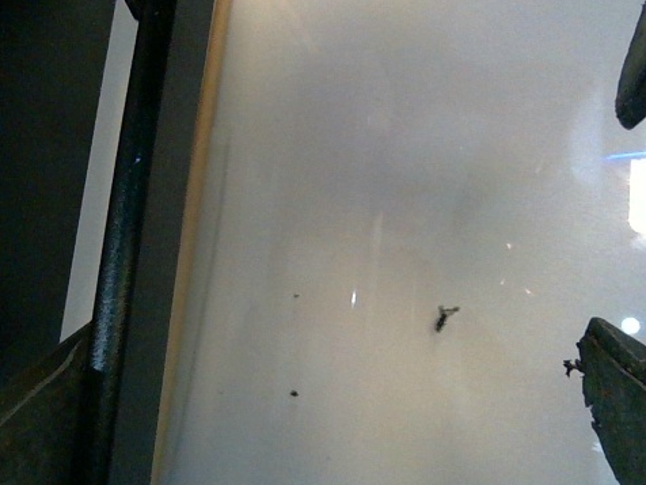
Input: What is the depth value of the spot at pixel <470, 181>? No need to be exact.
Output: The z-distance from the camera to the spot at pixel <470, 181> is 24 centimeters.
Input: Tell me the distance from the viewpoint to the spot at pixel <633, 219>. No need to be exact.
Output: The estimated depth of the spot at pixel <633, 219> from the camera is 22 centimeters.
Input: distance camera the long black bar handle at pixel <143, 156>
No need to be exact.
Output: The long black bar handle at pixel <143, 156> is at a depth of 8 centimeters.
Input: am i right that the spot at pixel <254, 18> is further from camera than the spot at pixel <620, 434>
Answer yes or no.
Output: Yes
